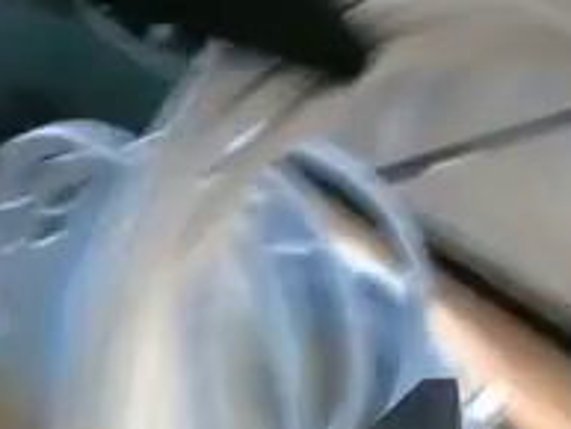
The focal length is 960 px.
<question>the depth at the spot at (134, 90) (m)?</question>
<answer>0.559</answer>
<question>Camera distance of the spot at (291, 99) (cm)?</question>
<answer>17.9</answer>
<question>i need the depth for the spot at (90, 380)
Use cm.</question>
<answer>17.7</answer>
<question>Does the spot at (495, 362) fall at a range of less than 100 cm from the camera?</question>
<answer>Yep</answer>
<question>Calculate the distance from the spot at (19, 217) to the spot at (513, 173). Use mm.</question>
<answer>2463</answer>
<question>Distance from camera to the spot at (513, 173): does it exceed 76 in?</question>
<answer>Yep</answer>
